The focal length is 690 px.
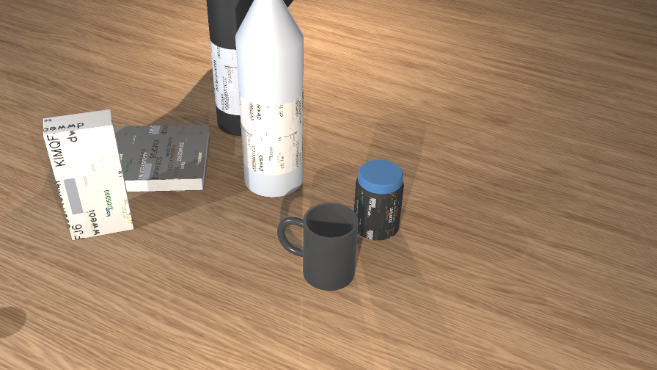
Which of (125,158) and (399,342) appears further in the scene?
(125,158)

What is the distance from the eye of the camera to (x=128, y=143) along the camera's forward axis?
1059 millimetres

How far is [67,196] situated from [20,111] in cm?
37.1

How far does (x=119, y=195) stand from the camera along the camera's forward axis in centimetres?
90.2

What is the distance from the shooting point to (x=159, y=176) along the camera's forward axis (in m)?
0.997

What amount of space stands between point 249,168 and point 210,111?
0.233 meters

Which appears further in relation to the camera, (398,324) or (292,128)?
(292,128)

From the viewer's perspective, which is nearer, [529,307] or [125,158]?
[529,307]

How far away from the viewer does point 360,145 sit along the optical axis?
3.647 ft

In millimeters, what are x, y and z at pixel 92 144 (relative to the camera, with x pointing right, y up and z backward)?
(-288, 49, -845)

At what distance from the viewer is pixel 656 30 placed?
4.835 ft

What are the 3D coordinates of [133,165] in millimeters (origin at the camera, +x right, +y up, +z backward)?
(-286, 29, -1016)

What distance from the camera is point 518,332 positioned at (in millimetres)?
818

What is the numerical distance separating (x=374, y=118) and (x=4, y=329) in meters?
0.651

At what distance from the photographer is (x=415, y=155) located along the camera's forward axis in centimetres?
109.5

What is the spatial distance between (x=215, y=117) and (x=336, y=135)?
0.209 meters

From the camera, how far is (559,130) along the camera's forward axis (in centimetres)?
116.1

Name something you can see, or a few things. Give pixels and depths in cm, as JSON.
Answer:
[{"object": "box", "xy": [89, 172], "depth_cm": 86.7}, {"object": "jar", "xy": [378, 199], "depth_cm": 88.5}, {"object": "mug", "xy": [323, 252], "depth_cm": 82.4}]
